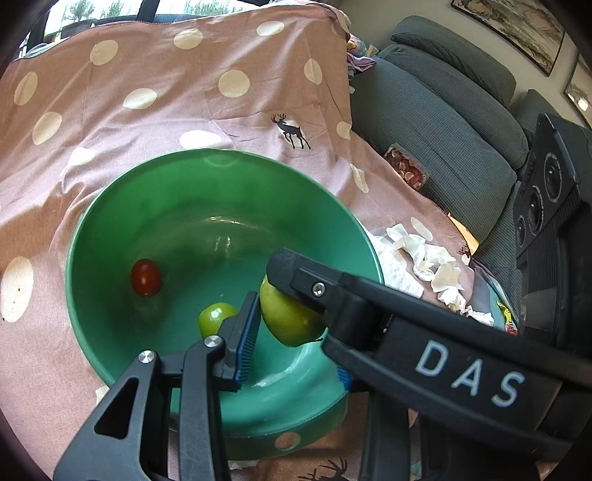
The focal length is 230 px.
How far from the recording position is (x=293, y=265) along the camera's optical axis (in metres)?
0.09

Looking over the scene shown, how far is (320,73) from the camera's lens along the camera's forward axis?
42.4 centimetres

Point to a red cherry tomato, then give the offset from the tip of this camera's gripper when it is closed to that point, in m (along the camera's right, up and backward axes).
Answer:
[145, 278], offset (-0.109, 0.009, -0.006)

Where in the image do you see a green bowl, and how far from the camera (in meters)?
[111,207], 0.114 meters

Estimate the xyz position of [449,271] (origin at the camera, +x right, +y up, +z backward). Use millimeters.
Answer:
(257, -49, -319)

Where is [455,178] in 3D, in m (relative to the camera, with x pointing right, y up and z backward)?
(0.412, 0.165, -0.467)

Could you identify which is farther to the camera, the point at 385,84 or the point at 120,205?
the point at 385,84

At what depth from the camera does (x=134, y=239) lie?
14.9cm

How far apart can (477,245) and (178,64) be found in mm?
796

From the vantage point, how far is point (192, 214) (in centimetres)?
19.2

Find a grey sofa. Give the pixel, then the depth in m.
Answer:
[444,111], 0.499 m

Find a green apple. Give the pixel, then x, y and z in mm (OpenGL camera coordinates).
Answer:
(289, 318), at (-3, -34, -98)

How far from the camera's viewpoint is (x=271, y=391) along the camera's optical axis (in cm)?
13.1

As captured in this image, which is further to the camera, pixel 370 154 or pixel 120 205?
pixel 370 154

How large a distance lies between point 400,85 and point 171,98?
2.087 ft

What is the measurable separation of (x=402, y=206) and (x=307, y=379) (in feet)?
1.47

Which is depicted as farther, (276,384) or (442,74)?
(442,74)

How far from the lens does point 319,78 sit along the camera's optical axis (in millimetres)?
427

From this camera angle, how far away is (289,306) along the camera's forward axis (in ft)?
0.33

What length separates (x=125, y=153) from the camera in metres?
0.22

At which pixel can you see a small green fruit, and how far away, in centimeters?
(213, 318), 13.2 centimeters

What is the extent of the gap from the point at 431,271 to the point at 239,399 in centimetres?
31.8
